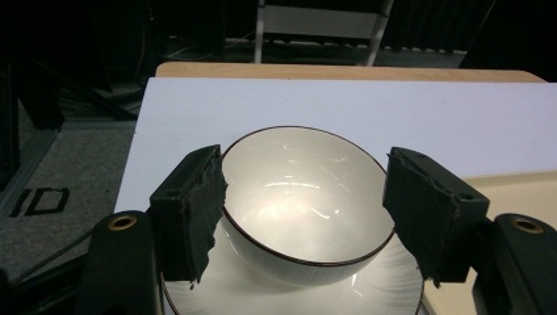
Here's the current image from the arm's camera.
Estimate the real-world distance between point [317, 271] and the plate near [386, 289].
79 millimetres.
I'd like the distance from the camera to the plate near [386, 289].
189 millimetres.
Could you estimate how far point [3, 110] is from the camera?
1016 millimetres.
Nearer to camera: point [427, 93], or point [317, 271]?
Point [317, 271].
